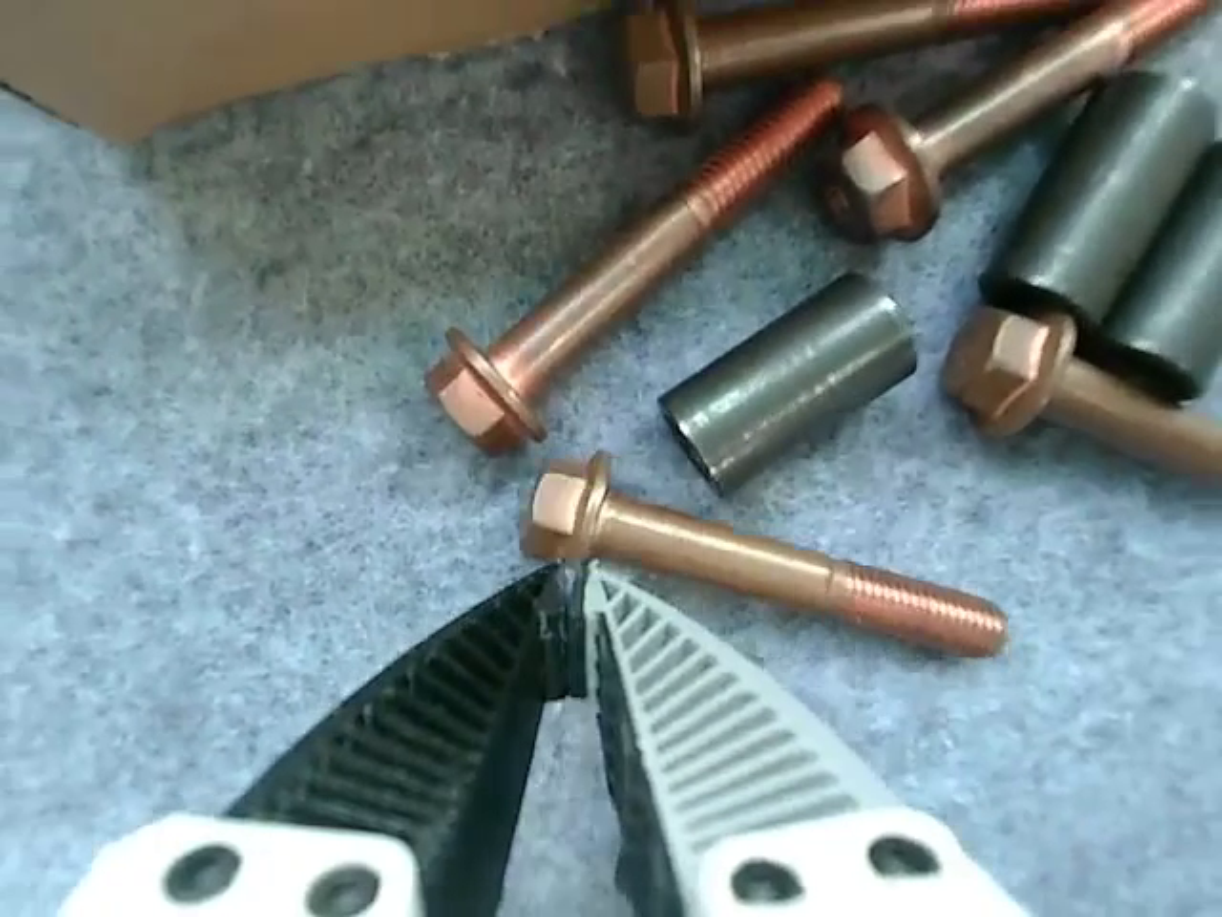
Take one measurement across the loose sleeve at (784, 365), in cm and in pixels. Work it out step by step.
True size ≈ 1.5 cm
Opposite edges: (760, 330), (822, 422)
Size in the image = √((822 − 760)² + (422 − 330)²) = 111 px
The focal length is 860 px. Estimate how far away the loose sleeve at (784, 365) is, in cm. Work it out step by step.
Distance = focal length × true size ÷ size in the image = 860 × 1.5 ÷ 111 = 11.6 cm
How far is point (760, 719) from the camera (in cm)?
9.2
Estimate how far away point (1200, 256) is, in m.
0.118
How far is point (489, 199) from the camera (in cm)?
13.0
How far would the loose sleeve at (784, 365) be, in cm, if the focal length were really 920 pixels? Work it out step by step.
Distance = focal length × true size ÷ size in the image = 920 × 1.5 ÷ 111 = 12.4 cm
